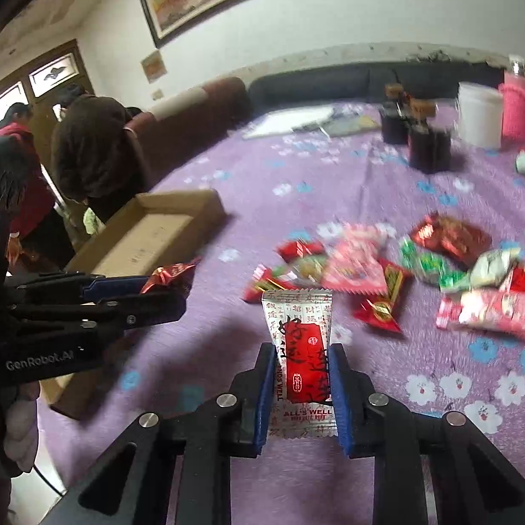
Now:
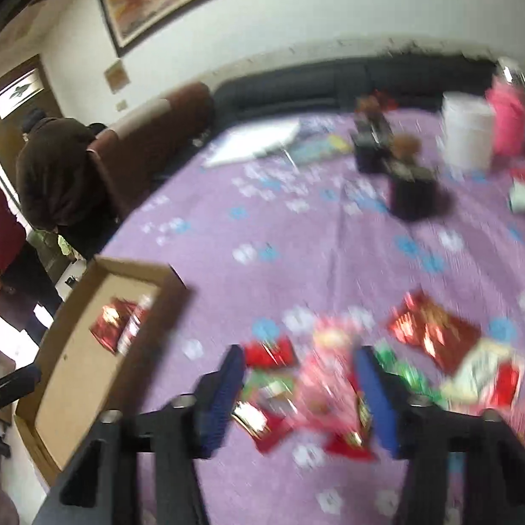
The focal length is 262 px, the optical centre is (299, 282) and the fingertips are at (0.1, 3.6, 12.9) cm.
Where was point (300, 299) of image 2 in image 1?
[331, 215]
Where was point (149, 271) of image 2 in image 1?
[193, 198]
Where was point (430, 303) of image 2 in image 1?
[446, 217]
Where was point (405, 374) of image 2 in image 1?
[427, 259]
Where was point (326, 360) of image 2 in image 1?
[357, 244]
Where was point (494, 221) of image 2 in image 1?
[501, 175]
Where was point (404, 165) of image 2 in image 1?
[423, 126]
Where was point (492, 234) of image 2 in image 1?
[499, 183]
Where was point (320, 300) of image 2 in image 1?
[349, 217]
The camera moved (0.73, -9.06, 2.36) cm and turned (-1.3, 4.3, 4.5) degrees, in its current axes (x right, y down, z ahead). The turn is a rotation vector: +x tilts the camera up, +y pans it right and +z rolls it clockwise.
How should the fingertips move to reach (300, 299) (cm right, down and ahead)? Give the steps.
In image 1: (331, 215)
Lens distortion: small
Corrected for the turn = (331, 215) rotated by (1.3, -4.3, -4.5) degrees = (306, 207)
Shift in y = 207 - 299 = -92 px
Pixels from centre = 207 - 282 = -75 px
Depth = (focal length * move down - pixels from centre * move ahead) / shift = (262 * (-9.06) - (-75) * 2.36) / (-92) = (-2373.72 - (-177)) / (-92) = -2196.72 / (-92) = 23.9 cm
Right of the camera = (x - centre x) * depth / focal length = (300 - 299) * 23.9 / 262 = 0.1 cm
Down from the camera = (y - centre y) * depth / focal length = (299 - 282) * 23.9 / 262 = 1.6 cm
Offset = (right, down, depth) - fingertips = (0.1, 1.6, 23.9) - (0.1, 3.6, 12.9) = (0.0, -2.0, 11.0) cm
Between the fingers? no
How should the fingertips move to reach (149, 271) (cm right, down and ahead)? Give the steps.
In image 1: (193, 198)
Lens distortion: too large to triangulate
Depth by eye: about 27.2 cm
Right of the camera: about -17.7 cm
Down from the camera: about -1.4 cm
Offset = (right, down, depth) - fingertips = (-17.7, -1.4, 27.2) - (0.1, 3.6, 12.9) = (-17.8, -5.0, 14.3) cm
Between the fingers? no
